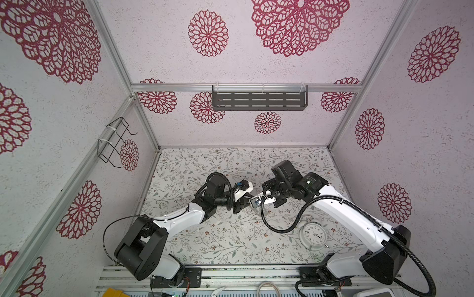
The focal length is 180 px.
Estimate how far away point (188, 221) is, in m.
0.565
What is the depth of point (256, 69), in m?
0.896
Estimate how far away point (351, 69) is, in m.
0.900
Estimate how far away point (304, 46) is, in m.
0.820
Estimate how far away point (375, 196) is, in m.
0.896
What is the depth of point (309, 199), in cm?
52.0
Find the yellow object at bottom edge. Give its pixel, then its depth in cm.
(110, 292), 71.5 cm
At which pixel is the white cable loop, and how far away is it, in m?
(259, 287), 0.720 m
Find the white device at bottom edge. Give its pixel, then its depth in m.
(384, 292), 0.687 m
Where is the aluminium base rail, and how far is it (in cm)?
(218, 278), 77.0 cm
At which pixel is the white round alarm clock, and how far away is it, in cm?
(312, 236), 82.6 cm
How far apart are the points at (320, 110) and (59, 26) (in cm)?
117.7
